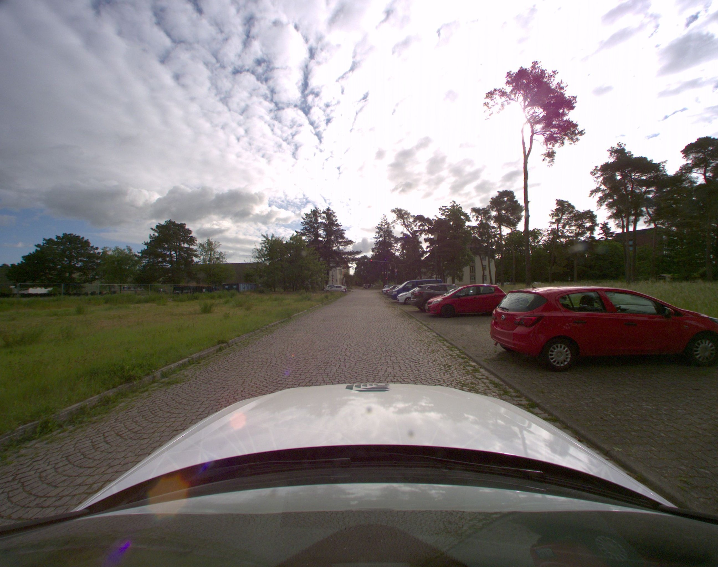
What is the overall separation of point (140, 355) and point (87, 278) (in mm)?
95335

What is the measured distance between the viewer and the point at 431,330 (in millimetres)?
9127

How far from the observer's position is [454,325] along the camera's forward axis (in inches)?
398

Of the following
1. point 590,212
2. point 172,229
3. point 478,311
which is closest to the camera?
point 478,311

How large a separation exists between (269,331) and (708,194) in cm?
5843

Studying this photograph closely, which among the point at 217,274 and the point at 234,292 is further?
the point at 217,274

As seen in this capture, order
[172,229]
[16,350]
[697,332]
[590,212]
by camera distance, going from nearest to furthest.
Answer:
[697,332]
[16,350]
[590,212]
[172,229]

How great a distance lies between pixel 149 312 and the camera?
16577mm

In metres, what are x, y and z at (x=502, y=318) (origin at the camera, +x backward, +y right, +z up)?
(-5.62, 2.90, -0.76)

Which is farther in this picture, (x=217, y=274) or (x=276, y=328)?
(x=217, y=274)

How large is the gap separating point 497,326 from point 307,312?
11.9 meters

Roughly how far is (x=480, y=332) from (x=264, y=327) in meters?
7.63

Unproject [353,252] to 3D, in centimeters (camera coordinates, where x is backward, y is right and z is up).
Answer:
(-6836, -263, 741)

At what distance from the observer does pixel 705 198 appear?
115ft

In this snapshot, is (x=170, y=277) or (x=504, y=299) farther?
(x=170, y=277)

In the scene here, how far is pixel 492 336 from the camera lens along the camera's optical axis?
5.91m

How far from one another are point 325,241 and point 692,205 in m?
59.0

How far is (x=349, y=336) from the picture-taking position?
785 centimetres

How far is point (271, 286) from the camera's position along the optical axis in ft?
142

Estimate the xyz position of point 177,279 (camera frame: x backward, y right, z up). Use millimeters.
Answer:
(-63950, -44318, 541)

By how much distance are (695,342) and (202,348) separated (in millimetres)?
9960

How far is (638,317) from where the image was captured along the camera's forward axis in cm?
477

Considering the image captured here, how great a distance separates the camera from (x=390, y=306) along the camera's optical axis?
65.0ft
